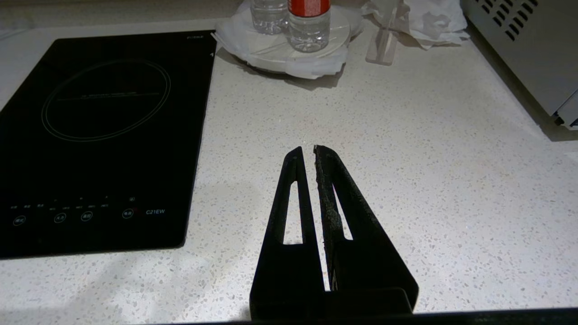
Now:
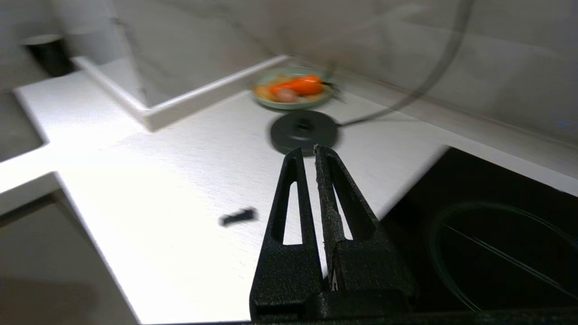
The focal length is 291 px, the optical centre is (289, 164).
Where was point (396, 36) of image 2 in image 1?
out of view
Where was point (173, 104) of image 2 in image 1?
out of view
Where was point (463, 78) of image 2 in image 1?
out of view
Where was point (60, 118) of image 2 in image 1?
out of view
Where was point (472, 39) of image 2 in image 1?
out of view
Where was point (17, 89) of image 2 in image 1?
out of view
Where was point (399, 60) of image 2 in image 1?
out of view
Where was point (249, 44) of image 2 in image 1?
out of view
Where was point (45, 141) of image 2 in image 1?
out of view
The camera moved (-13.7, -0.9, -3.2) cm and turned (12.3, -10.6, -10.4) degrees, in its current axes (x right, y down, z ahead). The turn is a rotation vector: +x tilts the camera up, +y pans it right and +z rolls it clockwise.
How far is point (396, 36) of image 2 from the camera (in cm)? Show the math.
In image 1: out of view, so can't triangulate
Depth by eye ≈ 59.7 cm
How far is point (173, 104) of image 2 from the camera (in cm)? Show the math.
In image 1: out of view, so can't triangulate
Depth by eye ≈ 62.4 cm
